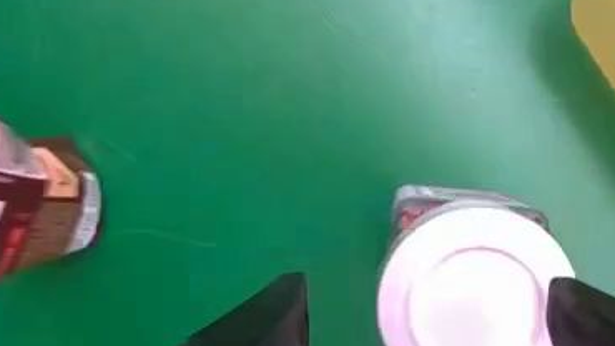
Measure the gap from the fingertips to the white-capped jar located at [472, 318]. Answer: 11 mm.
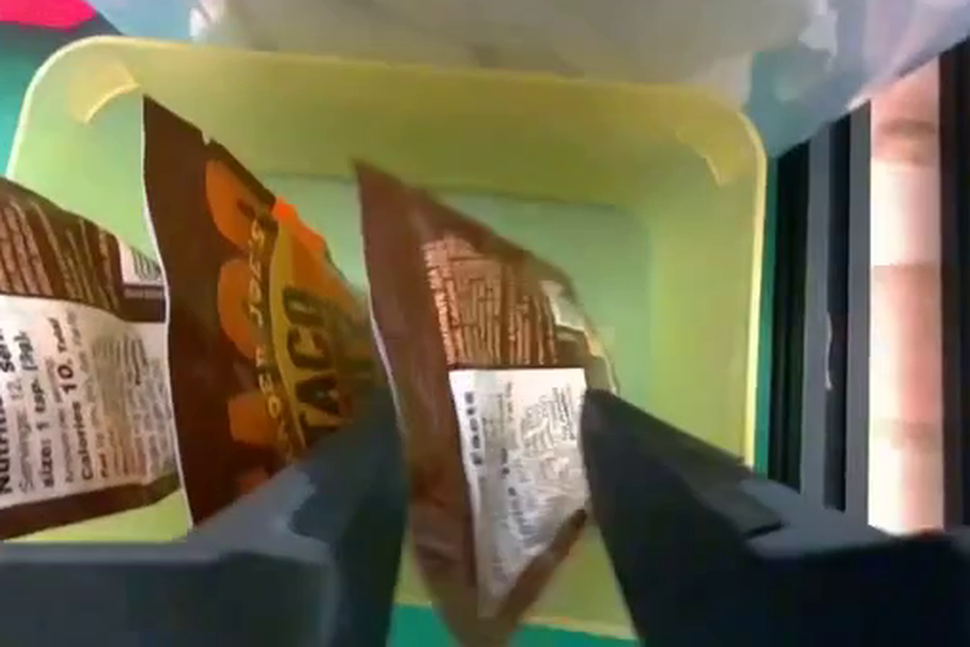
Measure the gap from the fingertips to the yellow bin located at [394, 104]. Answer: 109 mm.
